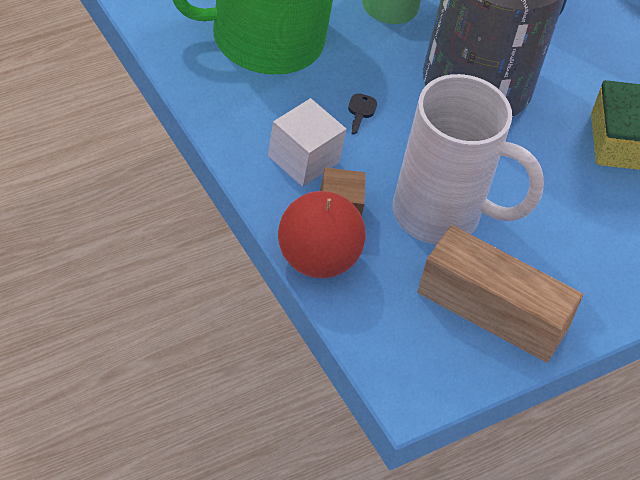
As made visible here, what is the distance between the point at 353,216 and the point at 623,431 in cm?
109.3

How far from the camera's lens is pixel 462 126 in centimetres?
120.5

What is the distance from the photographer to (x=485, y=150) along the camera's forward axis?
1.138 meters

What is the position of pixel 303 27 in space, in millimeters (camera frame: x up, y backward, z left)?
(160, -1265, 12)

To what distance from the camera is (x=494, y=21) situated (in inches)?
47.53

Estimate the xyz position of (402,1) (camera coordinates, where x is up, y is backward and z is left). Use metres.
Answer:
(0.189, -1.331, -0.065)

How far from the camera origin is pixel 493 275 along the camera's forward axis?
3.769 feet

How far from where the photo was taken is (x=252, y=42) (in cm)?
127.4

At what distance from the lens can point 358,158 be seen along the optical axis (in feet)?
4.119

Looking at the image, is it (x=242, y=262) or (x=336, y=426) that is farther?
(x=242, y=262)

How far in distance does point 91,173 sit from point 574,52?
1076mm

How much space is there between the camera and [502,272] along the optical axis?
1.152 metres

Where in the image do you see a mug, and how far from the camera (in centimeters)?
(456,167), 114.8 centimeters

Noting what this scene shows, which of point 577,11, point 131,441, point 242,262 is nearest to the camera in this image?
point 577,11

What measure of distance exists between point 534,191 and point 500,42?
0.124m

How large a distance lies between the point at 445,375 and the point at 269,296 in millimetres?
1076

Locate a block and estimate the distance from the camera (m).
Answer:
(499, 293), 1.140 m

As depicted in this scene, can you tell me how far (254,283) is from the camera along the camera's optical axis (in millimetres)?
2219

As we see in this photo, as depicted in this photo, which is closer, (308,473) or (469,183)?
(469,183)
